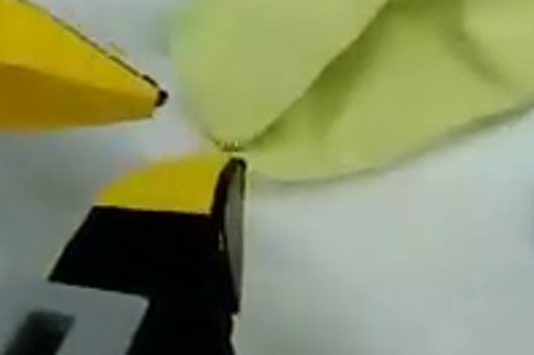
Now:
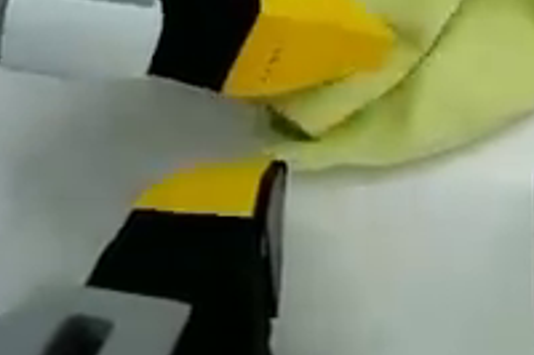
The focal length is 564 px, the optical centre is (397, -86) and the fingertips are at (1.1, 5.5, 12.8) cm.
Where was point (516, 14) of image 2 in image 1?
[433, 45]
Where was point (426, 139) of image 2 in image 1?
[338, 160]
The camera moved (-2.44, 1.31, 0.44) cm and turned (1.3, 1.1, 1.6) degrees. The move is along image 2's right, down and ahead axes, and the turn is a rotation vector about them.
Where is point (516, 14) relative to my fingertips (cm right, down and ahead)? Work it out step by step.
Same point in image 1: (433, 45)
Lens distortion: small
With the camera's turn undone = (433, 45) rotated by (-1.3, -1.1, -1.6) degrees = (426, 57)
Disparity in x = 426 − 516 = -90 px
Pixels from centre = 426 − 397 = 29 px
Depth = (focal length × move right − pixels from centre × move ahead) / disparity = (564 × (-2.44) − 29 × 0.44) / (-90) = (-1376.16 − 12.76) / (-90) = -1388.92 / (-90) = 15.4 cm
Right of the camera = (x − centre x) × depth / focal length = (516 − 397) × 15.4 / 564 = 3.2 cm
Down from the camera = (y − centre y) × depth / focal length = (14 − (-86)) × 15.4 / 564 = 2.7 cm
Offset = (right, down, depth) − fingertips = (3.2, 2.7, 15.4) − (1.1, 5.5, 12.8) = (2.1, -2.8, 2.6) cm
Between the fingers? no
